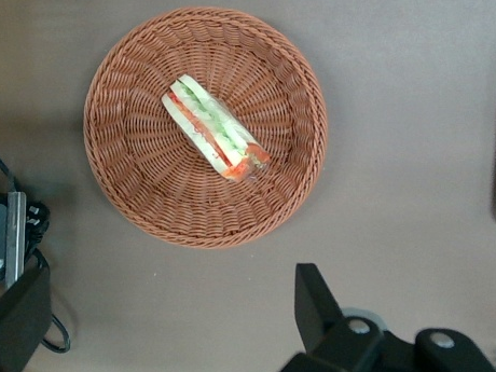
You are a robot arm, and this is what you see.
Measured across, the round wicker basket comes to 29 centimeters.
In this image, the depth of the round wicker basket is roughly 54 centimeters.
In camera coordinates, the sandwich has a depth of 45 centimeters.
